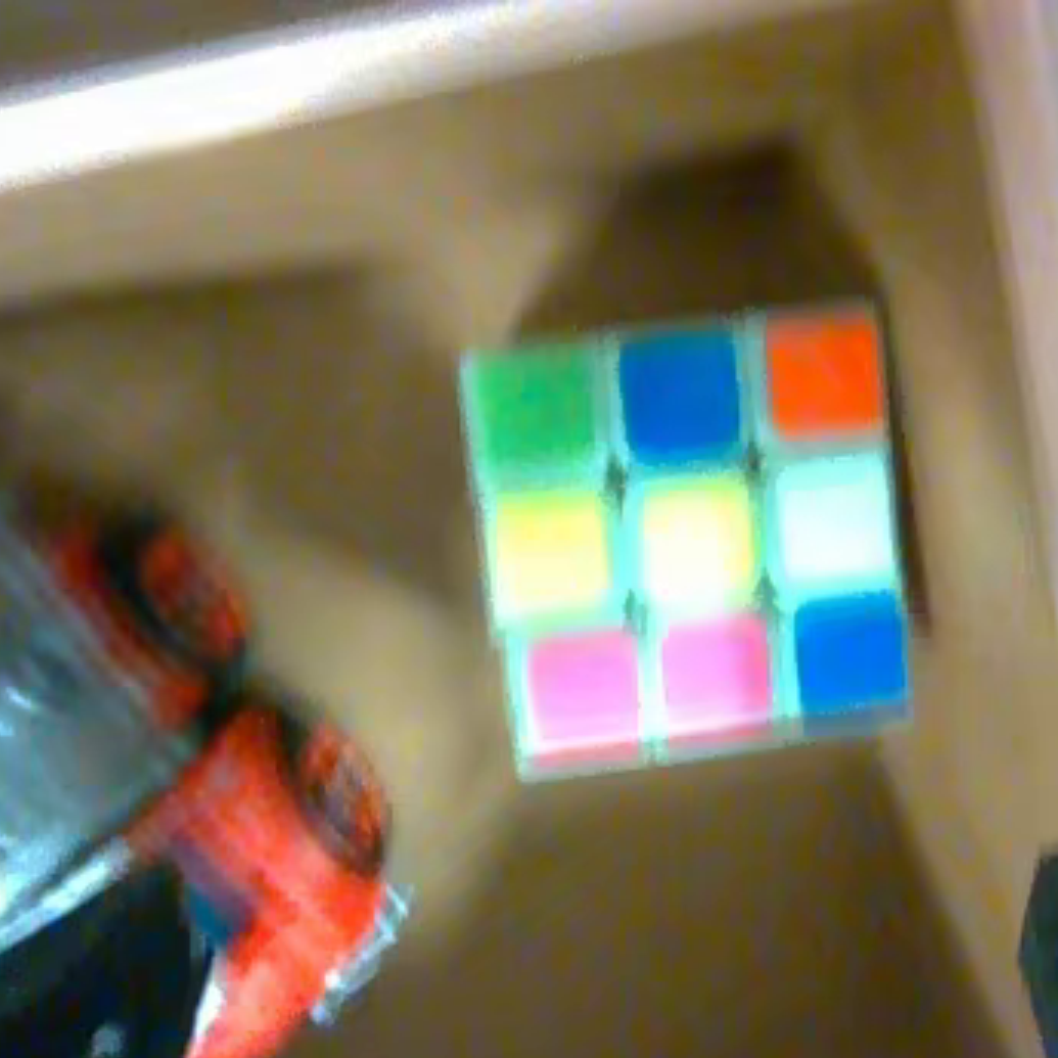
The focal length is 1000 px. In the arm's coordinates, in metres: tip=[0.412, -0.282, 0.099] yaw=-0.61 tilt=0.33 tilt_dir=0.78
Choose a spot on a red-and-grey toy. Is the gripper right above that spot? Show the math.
Red-and-grey toy: pixel (99, 765)
Spot straight below the gripper: (598, 763)
Offset right in the picture ≈ -0.068 m
Offset up in the picture ≈ -0.002 m
Picture right, in the arm's axes = (cos(yaw), sin(yaw)) = (cos(-0.61), sin(-0.61)) = (0.820, -0.573)
Picture up, in the arm's axes = (-sin(yaw), cos(yaw)) = (0.573, 0.820)
Move = offset right * picture right + offset up * picture up = -0.068 * (0.820, -0.573) + (-0.002) * (0.573, 0.820) = (-0.057, 0.037) m
Target = tip + move = (0.412, -0.282) + (-0.057, 0.037) = (0.355, -0.245) m
Distance to move = sqrt((-0.057)^2 + 0.037^2) = 0.068 m
Lined up (within 0.02 m)? 0.068 >= 0.02, so no
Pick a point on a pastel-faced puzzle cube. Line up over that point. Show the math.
Pastel-faced puzzle cube: pixel (691, 550)
Spot straight below the gripper: (598, 763)
Offset right in the picture ≈ 0.012 m
Offset up in the picture ≈ 0.029 m
Picture right, in the arm's axes = (cos(yaw), sin(yaw)) = (cos(-0.61), sin(-0.61)) = (0.820, -0.573)
Picture up, in the arm's axes = (-sin(yaw), cos(yaw)) = (0.573, 0.820)
Move = offset right * picture right + offset up * picture up = 0.012 * (0.820, -0.573) + 0.029 * (0.573, 0.820) = (0.026, 0.017) m
Target = tip + move = (0.412, -0.282) + (0.026, 0.017) = (0.438, -0.265) m
Distance to move = sqrt(0.026^2 + 0.017^2) = 0.031 m
Lined up to begin with (within 0.02 m)? 0.031 >= 0.02, so no
